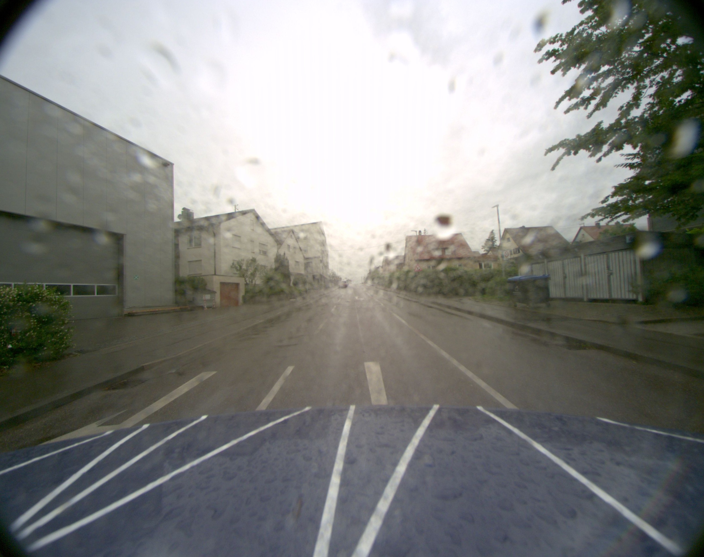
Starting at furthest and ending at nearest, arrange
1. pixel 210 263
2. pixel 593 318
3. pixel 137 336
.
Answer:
pixel 210 263 > pixel 137 336 > pixel 593 318

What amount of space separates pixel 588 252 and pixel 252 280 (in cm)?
2527

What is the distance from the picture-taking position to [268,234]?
32.5 meters

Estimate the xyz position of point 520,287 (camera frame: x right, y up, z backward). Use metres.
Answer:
(6.71, -0.27, -9.90)

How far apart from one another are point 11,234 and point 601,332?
22.5m

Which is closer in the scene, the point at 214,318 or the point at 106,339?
the point at 106,339

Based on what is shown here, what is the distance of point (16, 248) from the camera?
1129 cm

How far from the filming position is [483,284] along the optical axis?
21.0 metres

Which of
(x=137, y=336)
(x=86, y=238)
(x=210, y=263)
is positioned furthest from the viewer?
(x=210, y=263)

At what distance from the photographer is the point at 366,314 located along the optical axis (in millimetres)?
12118

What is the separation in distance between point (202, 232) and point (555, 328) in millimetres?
28871

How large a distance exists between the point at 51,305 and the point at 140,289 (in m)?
12.6

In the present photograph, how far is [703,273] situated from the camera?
696cm

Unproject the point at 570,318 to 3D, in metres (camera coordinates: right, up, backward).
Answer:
(7.04, -1.19, -8.03)

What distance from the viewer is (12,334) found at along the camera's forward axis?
15.5 ft

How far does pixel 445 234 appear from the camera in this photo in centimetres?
4710

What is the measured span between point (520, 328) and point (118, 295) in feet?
82.0

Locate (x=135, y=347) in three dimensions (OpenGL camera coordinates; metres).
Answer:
(-6.11, -1.85, -6.93)

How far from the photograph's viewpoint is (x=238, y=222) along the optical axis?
2685 centimetres

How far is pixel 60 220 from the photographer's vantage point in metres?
12.4

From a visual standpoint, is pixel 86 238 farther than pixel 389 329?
Yes

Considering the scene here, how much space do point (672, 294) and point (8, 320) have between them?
15.7m

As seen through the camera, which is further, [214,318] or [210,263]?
[210,263]
